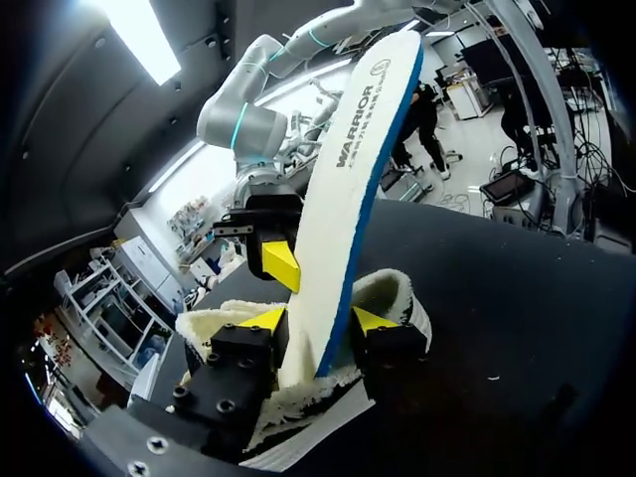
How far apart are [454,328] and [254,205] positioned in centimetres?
22.3

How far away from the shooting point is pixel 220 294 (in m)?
0.518

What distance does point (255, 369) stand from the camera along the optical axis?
63mm

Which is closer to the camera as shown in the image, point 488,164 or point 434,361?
point 434,361

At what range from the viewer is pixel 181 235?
3.975 metres

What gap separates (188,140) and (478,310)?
195.74 inches

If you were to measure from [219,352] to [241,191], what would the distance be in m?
0.256

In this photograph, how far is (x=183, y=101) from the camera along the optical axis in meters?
2.853

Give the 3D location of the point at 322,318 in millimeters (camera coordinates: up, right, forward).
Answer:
(-42, 1, 98)

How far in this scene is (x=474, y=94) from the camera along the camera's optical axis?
7.279 feet

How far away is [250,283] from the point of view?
435 mm

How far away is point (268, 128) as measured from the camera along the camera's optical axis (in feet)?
1.025

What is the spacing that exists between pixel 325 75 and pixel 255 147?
5149 millimetres

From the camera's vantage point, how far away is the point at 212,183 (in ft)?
13.249

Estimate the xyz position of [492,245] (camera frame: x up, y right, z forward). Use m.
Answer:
(-0.011, 0.156, 0.143)

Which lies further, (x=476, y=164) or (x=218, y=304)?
(x=476, y=164)

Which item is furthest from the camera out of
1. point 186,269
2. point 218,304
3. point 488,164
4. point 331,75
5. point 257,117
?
point 331,75

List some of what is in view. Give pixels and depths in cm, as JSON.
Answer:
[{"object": "insole", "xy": [342, 198], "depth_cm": 9.1}]
